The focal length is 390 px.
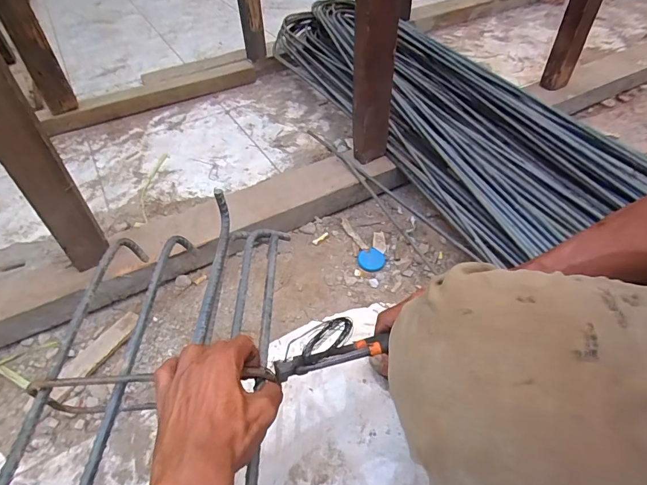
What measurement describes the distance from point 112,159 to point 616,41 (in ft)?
6.006

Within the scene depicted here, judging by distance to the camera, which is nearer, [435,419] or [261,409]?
[435,419]

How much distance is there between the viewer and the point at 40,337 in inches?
26.34

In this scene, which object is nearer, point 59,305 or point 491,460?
point 491,460

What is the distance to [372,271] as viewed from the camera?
758mm

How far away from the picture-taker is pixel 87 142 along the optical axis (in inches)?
41.67

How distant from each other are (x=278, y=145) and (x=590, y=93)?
2.897ft

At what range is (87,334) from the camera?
68.0 cm

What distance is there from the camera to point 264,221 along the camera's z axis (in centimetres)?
76.9

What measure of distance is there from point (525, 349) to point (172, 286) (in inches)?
27.17

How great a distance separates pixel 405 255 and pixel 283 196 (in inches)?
10.82

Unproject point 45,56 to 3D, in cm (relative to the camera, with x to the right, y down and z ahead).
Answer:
(-67.4, -45.2, 93.6)

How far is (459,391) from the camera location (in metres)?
0.161

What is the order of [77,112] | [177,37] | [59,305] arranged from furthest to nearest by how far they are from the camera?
[177,37], [77,112], [59,305]

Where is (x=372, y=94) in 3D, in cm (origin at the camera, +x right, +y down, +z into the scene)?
(9.6, -29.4, 77.2)

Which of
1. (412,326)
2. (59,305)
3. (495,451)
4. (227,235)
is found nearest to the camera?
(495,451)

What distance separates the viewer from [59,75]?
3.226 ft

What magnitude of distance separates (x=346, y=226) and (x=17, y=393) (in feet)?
2.095

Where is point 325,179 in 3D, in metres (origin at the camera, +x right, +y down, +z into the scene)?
(0.005, -0.135, 0.833)

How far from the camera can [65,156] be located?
1.014 m

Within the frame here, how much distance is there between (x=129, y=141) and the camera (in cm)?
106.1

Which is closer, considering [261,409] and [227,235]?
[261,409]

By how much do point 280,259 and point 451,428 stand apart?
2.135ft
